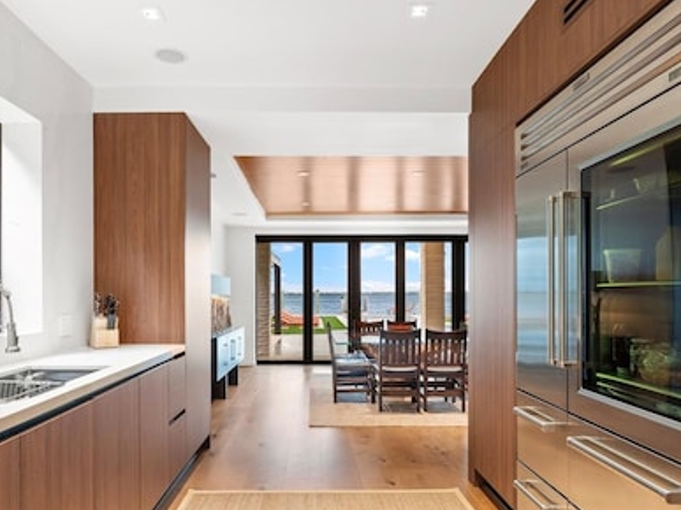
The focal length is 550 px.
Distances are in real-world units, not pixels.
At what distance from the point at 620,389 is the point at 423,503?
1.62 m

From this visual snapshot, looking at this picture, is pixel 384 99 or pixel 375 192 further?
pixel 375 192

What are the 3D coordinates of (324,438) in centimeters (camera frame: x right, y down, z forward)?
(-14, 155, 452)

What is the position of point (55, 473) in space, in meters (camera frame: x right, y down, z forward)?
(-0.90, 0.70, 1.66)

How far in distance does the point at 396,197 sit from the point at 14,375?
573 cm

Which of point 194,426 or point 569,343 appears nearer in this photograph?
point 569,343

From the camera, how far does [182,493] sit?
3.17 metres

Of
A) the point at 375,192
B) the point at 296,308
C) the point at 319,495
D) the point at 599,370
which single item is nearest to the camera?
the point at 599,370

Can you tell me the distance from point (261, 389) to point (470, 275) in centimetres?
424

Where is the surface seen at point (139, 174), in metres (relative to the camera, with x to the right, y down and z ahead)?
(-1.33, -0.52, 3.61)

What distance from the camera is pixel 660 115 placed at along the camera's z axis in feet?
5.47

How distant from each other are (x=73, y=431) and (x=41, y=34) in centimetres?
218

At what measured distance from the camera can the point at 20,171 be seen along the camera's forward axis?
2921 mm

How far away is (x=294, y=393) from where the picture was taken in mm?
6725

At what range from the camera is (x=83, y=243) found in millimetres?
3410

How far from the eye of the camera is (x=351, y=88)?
3.71 m

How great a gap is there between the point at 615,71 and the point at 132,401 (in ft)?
7.57

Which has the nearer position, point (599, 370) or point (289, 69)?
point (599, 370)

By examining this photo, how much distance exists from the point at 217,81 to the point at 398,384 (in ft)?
11.8

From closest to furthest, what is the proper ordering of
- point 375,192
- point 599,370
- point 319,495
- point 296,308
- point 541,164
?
point 599,370 → point 541,164 → point 319,495 → point 375,192 → point 296,308

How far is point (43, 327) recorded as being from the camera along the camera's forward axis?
9.36 feet

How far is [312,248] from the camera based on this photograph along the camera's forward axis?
9691 mm

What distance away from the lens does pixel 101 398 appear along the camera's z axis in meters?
2.05
